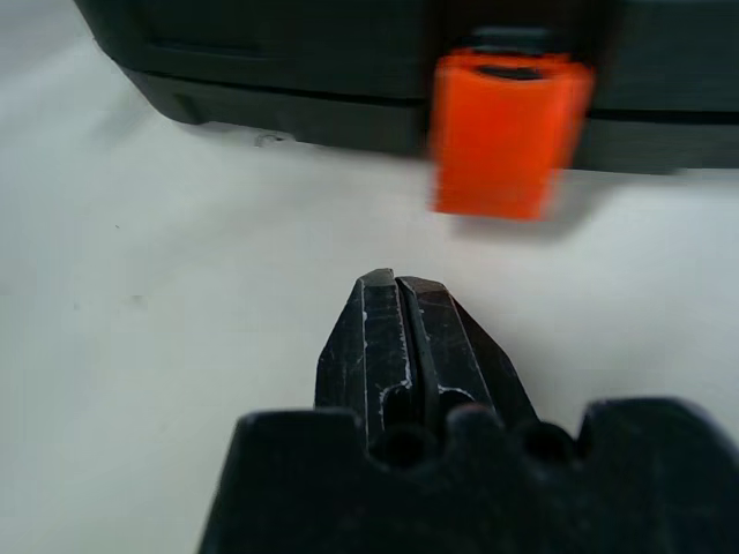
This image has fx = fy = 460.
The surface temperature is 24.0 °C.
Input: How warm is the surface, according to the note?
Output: 24.0 °C
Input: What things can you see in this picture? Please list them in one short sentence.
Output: I can see a dark gripper, a dark case with an orange latch, and a whitish surface.
Input: What distance is the latch at (x=502, y=132) from the camera at? Tell me briefly.
Output: About 9.1cm.
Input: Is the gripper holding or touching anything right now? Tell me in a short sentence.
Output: The gripper doesn't appear to be holding anything; its jaws look closed with nothing between them.
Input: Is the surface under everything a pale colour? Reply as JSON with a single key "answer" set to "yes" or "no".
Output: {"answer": "yes"}
